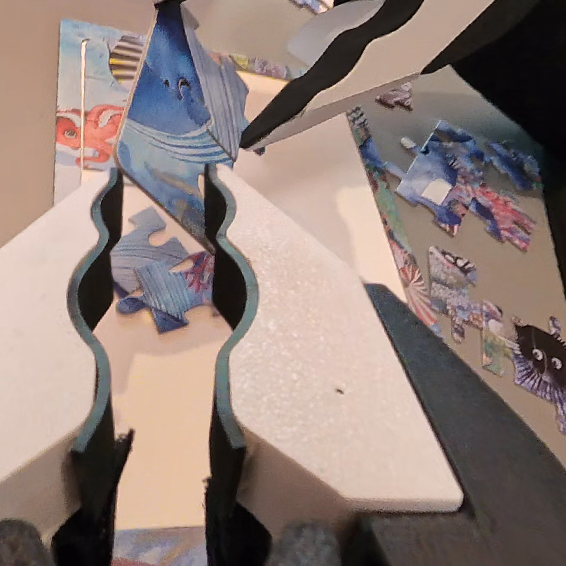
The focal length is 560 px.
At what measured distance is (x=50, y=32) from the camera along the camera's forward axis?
309mm

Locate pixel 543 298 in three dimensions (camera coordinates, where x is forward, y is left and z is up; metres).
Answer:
(0.405, -0.156, -0.006)

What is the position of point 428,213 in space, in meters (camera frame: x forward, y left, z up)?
(0.394, -0.087, 0.048)

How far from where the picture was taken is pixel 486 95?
16.44 inches

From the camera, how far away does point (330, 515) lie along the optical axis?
0.067m

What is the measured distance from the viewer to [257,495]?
7.4 centimetres

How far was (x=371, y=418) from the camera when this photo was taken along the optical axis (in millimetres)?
78

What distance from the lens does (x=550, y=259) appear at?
16.87 inches

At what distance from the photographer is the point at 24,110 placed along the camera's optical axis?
275 millimetres

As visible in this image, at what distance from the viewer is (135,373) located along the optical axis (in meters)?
0.244

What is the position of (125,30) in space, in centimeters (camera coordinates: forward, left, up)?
(34.1, 10.4, 16.5)

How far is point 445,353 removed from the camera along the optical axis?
0.293ft
